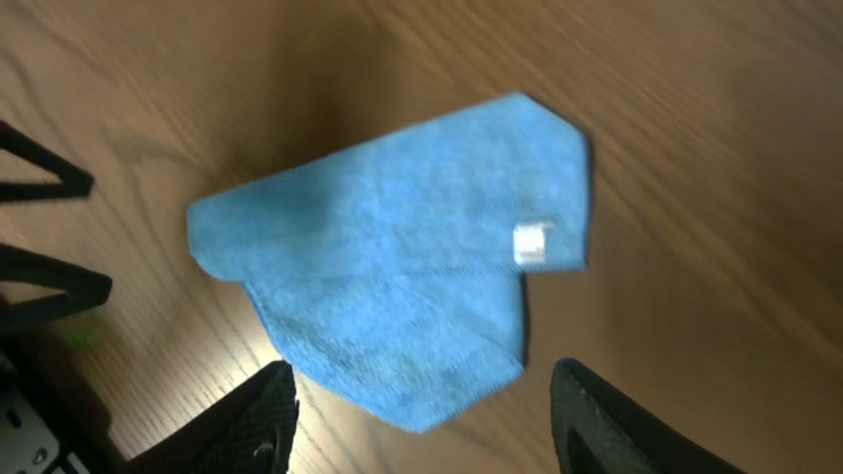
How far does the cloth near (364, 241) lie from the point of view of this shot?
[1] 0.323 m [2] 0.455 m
[1] 0.323 m
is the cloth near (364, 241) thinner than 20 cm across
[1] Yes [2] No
[2] No
